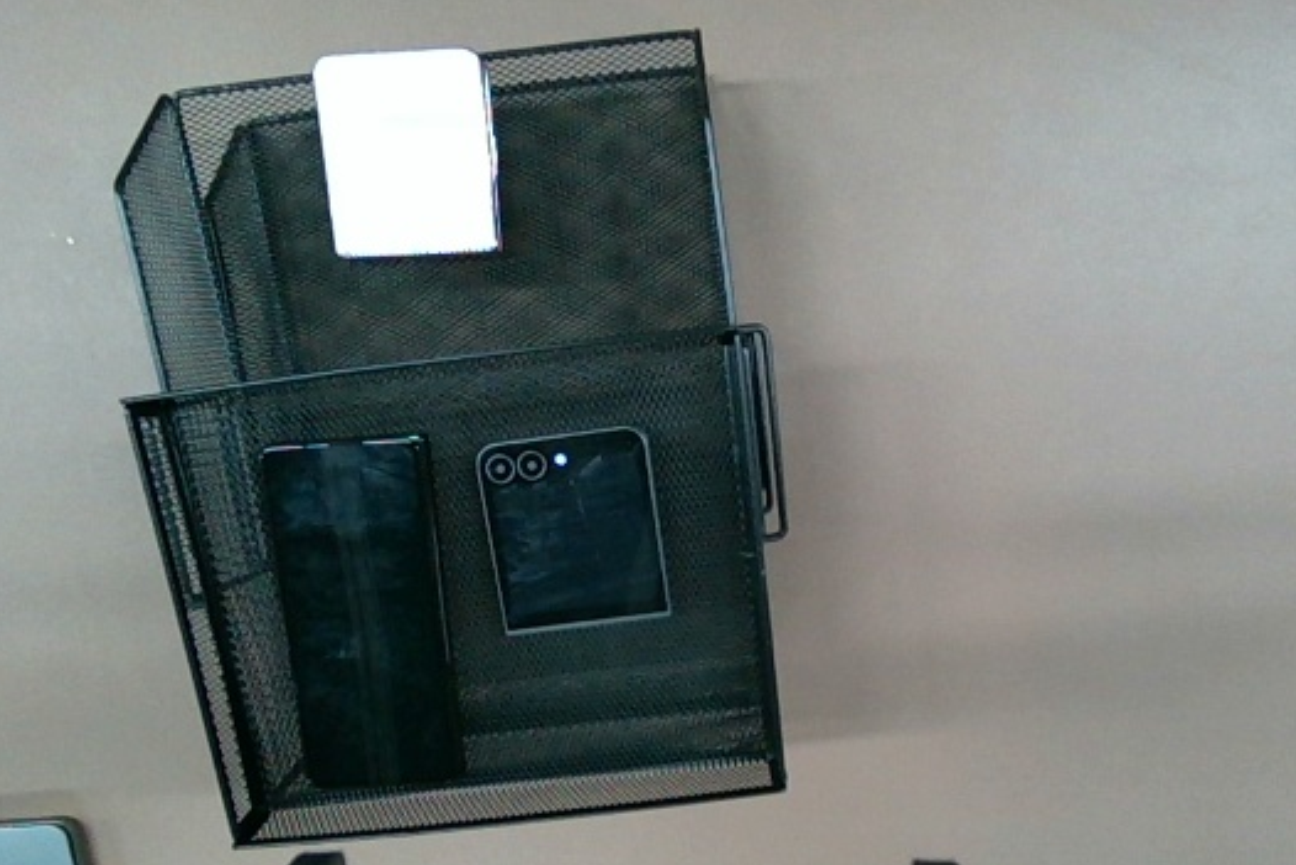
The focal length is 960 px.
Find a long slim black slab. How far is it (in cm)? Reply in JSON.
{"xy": [363, 612], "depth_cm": 41.0}
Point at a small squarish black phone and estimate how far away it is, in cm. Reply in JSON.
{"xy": [570, 531], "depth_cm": 39.8}
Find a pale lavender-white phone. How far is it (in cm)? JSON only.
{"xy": [407, 154], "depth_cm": 42.3}
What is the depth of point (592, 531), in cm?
39.8
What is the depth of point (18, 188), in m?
0.50
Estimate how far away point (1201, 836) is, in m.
0.58
